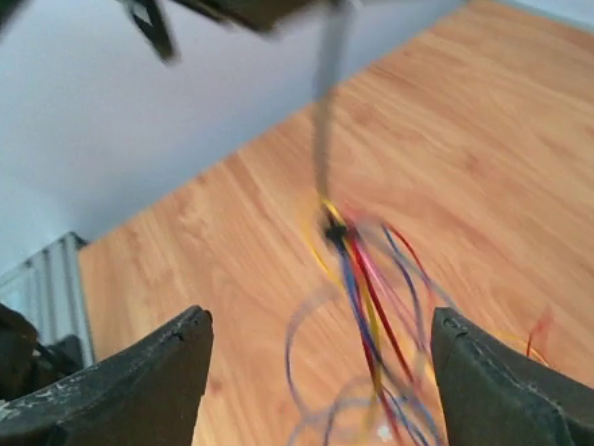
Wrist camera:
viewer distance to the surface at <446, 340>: 0.130 m.
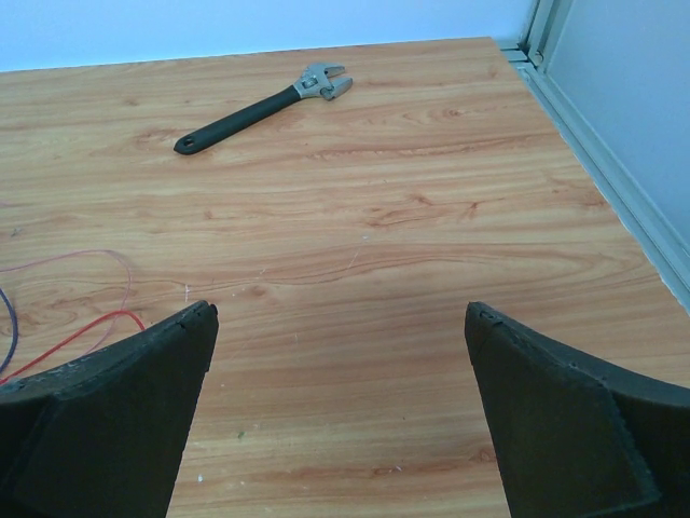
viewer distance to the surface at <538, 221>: 0.304 m.
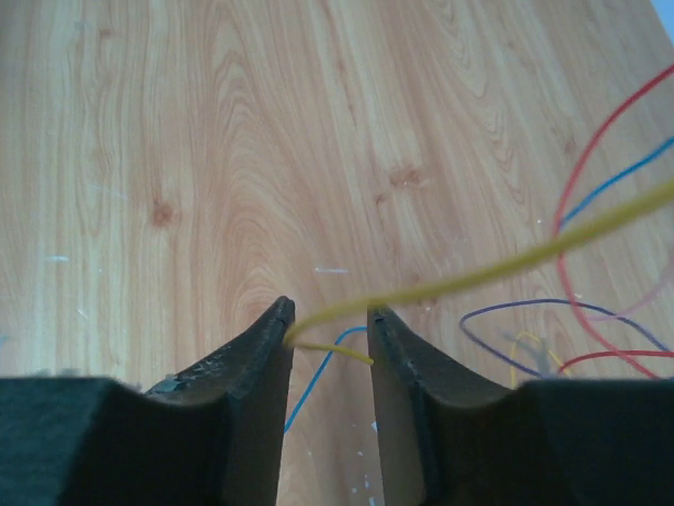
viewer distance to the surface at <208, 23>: 0.301 m.
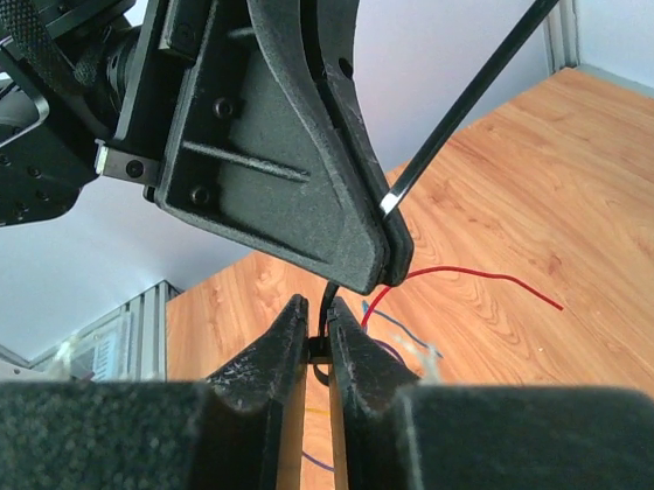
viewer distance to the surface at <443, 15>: 0.627 m.
